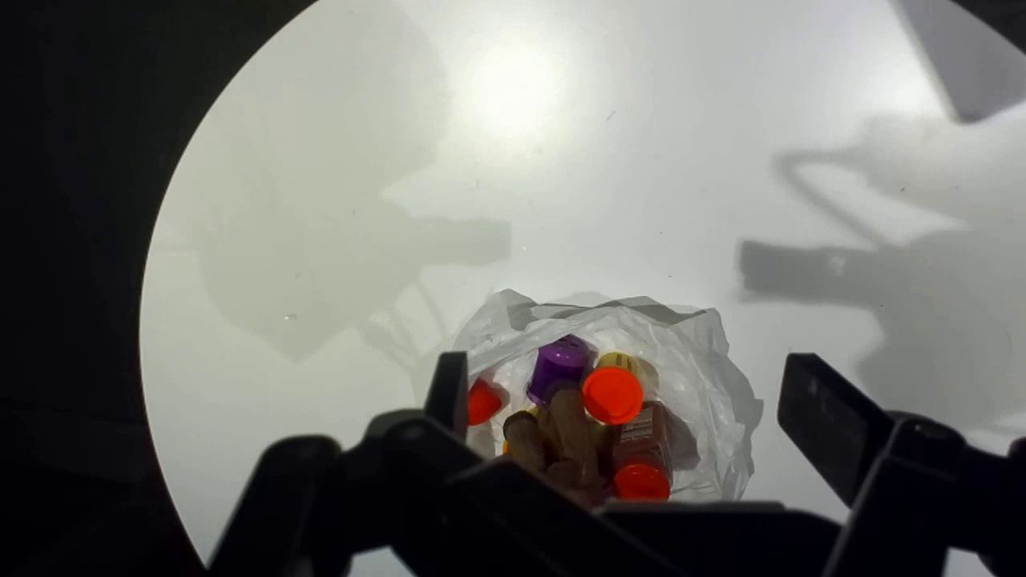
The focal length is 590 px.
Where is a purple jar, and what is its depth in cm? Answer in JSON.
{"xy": [561, 363], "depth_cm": 50.6}
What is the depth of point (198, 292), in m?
0.64
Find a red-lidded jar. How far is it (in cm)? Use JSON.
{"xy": [643, 471], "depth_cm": 44.6}
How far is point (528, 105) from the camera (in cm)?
49.7
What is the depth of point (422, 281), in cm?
56.7
